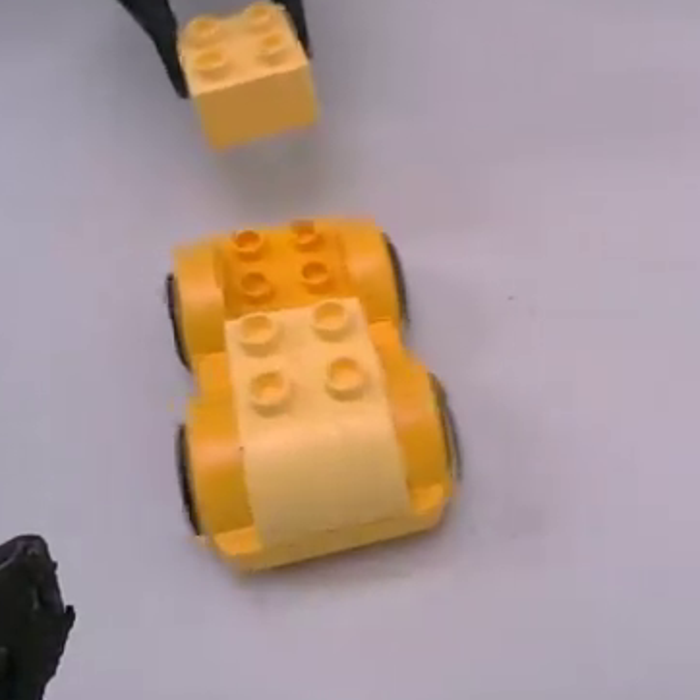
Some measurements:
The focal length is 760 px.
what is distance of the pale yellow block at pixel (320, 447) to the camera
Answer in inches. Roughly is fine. 6in
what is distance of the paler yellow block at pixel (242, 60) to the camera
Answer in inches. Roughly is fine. 8in
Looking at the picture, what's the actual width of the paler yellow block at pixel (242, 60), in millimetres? 32mm
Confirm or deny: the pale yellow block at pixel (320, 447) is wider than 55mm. no
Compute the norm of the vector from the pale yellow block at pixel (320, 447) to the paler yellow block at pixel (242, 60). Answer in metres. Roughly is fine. 0.11m
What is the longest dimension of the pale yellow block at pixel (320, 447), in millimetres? 49mm
